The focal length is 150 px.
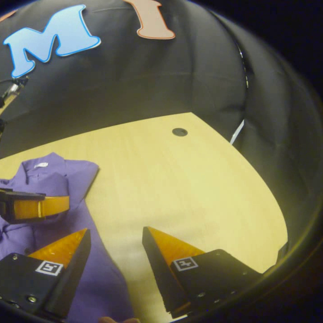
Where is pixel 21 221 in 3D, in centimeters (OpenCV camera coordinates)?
(-16.1, 8.6, 9.7)

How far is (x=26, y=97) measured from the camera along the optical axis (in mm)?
302

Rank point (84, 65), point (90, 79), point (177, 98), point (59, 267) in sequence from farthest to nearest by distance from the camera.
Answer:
point (177, 98), point (90, 79), point (84, 65), point (59, 267)

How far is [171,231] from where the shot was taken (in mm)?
256

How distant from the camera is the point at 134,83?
1.491ft

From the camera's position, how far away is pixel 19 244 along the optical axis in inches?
5.67

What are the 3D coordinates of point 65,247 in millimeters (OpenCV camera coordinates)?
(-71, 82, 78)

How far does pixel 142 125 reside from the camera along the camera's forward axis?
22.11 inches

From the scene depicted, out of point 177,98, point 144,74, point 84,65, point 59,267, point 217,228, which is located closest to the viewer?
point 59,267

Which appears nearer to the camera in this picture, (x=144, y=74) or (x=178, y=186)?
(x=178, y=186)

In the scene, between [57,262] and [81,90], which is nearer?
[57,262]

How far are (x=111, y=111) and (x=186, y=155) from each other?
0.34 m

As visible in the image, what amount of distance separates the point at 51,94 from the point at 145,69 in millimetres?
359

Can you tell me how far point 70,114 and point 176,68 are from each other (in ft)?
1.55

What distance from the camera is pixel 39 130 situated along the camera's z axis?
1.382 feet

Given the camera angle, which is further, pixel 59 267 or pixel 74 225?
pixel 74 225

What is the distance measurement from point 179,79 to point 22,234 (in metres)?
0.77

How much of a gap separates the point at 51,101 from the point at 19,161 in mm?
330

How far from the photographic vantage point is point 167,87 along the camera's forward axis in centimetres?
51.6

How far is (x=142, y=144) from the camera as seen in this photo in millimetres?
465

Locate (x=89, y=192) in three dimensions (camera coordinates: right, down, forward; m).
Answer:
(-0.174, 0.089, 0.314)

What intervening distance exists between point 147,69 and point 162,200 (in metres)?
0.49

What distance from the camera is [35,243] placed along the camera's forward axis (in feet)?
0.56
